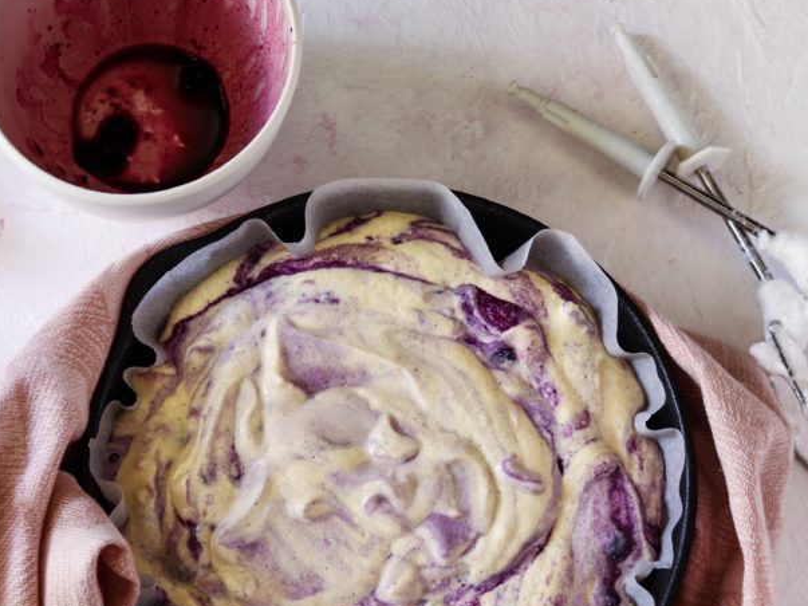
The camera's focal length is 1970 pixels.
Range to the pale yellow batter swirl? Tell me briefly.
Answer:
Roughly 26.3 inches from the viewpoint.
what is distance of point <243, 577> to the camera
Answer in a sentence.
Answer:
It's 26.4 inches away.
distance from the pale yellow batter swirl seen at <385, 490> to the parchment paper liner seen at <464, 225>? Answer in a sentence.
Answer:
I get 3.8 inches.
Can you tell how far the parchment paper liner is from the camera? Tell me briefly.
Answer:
Approximately 26.8 inches.
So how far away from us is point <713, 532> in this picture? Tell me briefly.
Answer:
Looks like 27.5 inches.
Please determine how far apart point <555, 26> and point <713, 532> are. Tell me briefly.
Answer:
approx 8.0 inches
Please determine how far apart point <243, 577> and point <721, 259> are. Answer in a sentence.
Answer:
That's roughly 8.7 inches.
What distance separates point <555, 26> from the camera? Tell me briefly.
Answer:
About 29.4 inches.
